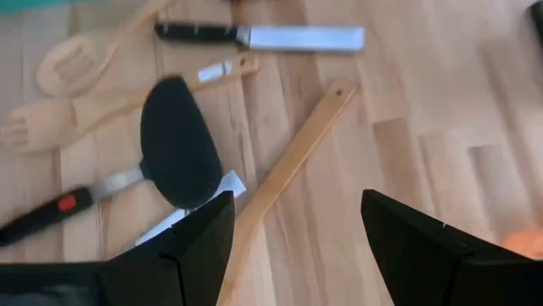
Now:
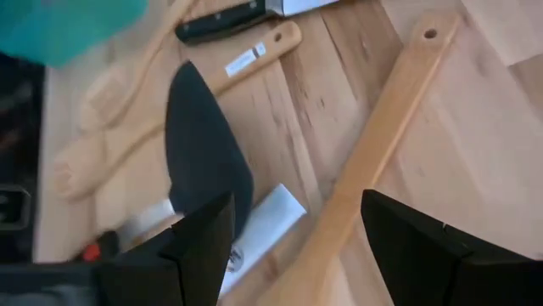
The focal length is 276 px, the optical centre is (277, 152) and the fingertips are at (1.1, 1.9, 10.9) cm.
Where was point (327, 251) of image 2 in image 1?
[256, 216]
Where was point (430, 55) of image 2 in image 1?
[336, 106]
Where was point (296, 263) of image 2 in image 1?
[236, 222]
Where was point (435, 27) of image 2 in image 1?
[342, 89]
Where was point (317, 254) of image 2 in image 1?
[250, 217]
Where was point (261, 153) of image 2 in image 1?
[219, 145]
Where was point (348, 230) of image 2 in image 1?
[270, 204]
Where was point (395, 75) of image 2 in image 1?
[315, 113]
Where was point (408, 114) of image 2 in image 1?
[317, 140]
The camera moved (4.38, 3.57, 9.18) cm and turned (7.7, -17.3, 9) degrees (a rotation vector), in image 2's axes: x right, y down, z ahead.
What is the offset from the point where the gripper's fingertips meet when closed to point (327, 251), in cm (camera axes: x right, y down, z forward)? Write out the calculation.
Match in image 1: (256, 216)
Lens distortion: small
With the camera's turn undone = (256, 216) rotated by (-7.7, 17.3, -9) degrees = (355, 255)
Parallax in x = 355 - 327 = 28 px
Pixels from centre = 355 - 277 = 78 px
Depth = (focal length * move right - pixels from centre * move ahead) / parallax = (276 * 4.38 - 78 * 9.18) / 28 = (1208.88 - 716.04) / 28 = 492.84 / 28 = 17.6 cm
Right of the camera = (x - centre x) * depth / focal length = (327 - 277) * 17.6 / 276 = 3.2 cm
Down from the camera = (y - centre y) * depth / focal length = (251 - 152) * 17.6 / 276 = 6.3 cm
From the fingertips = (right, down, depth) - fingertips = (3.2, 6.3, 17.6) - (1.1, 1.9, 10.9) = (2.1, 4.4, 6.7) cm
Would the fingertips close on that exact spot? no
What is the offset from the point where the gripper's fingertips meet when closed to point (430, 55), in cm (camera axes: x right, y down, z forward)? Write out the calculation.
Match in image 1: (336, 106)
Lens distortion: small
With the camera's turn undone = (336, 106) rotated by (-7.7, 17.3, -9) degrees = (424, 124)
Parallax in y = 124 - 55 = 69 px
Pixels from centre = 124 - 152 = -28 px
Depth = (focal length * move down - pixels from centre * move ahead) / parallax = (276 * 3.57 - (-28) * 9.18) / 69 = (985.32 - (-257.04)) / 69 = 1242.36 / 69 = 18.0 cm
Right of the camera = (x - centre x) * depth / focal length = (430 - 277) * 18.0 / 276 = 10.0 cm
Down from the camera = (y - centre y) * depth / focal length = (55 - 152) * 18.0 / 276 = -6.3 cm
From the fingertips = (right, down, depth) - fingertips = (10.0, -6.3, 18.0) - (1.1, 1.9, 10.9) = (8.9, -8.2, 7.1) cm
Would the fingertips close on that exact spot? no
